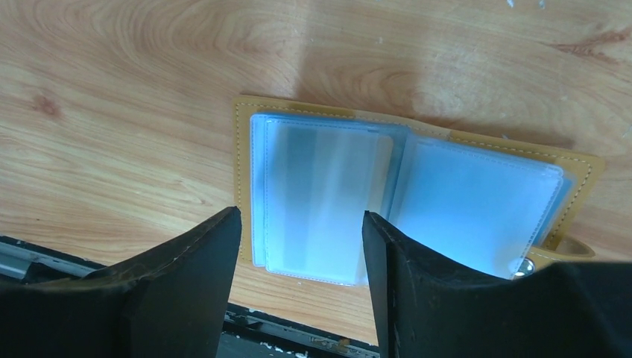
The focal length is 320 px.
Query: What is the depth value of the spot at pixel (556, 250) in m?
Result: 0.15
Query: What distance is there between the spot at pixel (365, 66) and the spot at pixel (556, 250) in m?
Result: 0.12
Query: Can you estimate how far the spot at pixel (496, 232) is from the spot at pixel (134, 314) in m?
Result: 0.14
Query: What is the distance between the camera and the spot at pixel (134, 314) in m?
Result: 0.06
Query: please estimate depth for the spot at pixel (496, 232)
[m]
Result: 0.14
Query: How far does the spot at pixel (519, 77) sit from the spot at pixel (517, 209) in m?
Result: 0.06
